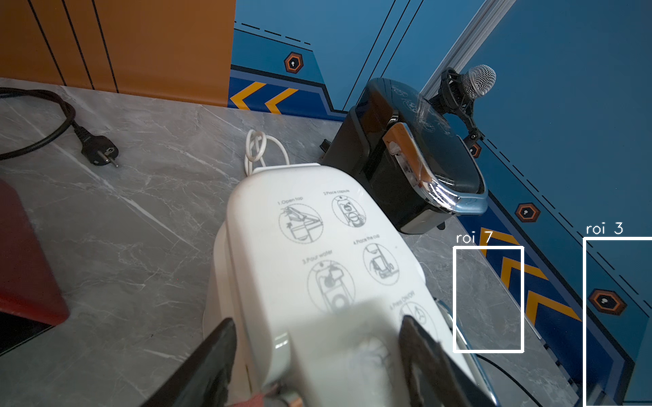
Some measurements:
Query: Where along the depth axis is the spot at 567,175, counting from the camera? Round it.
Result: 49 cm
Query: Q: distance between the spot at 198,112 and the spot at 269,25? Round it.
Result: 22 cm
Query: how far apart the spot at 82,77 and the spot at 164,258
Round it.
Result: 37 cm
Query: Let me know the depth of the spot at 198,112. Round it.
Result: 47 cm
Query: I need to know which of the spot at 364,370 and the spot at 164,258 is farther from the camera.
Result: the spot at 164,258
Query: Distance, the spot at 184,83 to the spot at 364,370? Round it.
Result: 57 cm
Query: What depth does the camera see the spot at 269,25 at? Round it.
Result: 45 cm
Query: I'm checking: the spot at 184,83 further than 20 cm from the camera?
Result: yes
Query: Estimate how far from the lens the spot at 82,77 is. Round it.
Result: 41 cm
